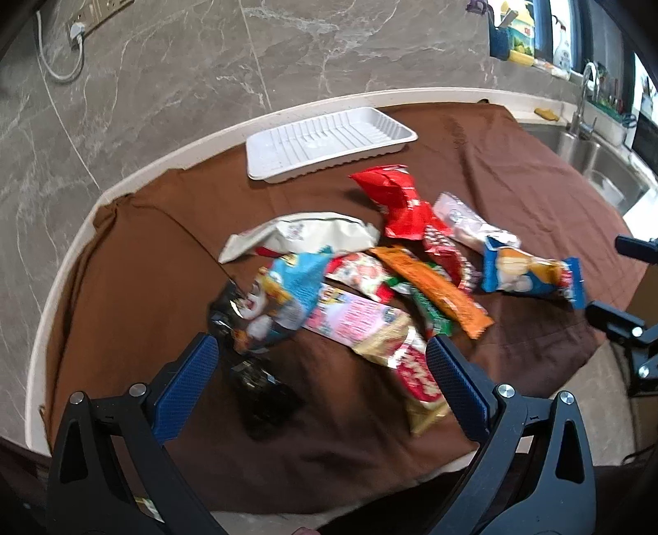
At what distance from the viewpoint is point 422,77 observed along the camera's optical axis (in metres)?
0.434

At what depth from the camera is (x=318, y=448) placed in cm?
16.2

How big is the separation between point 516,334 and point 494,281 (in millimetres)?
58

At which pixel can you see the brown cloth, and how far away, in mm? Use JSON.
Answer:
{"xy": [156, 255], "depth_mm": 310}

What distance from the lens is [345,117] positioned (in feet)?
1.518

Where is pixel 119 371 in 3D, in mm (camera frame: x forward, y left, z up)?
(210, 249, -129)

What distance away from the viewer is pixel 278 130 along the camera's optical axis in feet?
1.492

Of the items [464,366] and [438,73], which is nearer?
[464,366]

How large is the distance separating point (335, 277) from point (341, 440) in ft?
0.476

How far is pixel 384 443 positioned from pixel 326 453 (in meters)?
0.046

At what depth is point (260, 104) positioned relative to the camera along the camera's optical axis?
1.407 ft

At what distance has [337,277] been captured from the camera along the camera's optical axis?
0.236 m

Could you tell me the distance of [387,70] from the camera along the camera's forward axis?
423 mm

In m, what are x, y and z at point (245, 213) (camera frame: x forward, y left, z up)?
(0.310, 0.102, 0.065)

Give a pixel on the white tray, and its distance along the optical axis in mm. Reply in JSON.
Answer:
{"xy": [329, 142], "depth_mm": 440}

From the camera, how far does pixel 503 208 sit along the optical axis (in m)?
0.262

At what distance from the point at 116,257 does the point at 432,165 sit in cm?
54.4

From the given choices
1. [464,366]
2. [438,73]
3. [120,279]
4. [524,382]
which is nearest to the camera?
[464,366]

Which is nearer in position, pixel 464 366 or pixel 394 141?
pixel 464 366

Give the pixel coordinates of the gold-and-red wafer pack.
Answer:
(411,366)
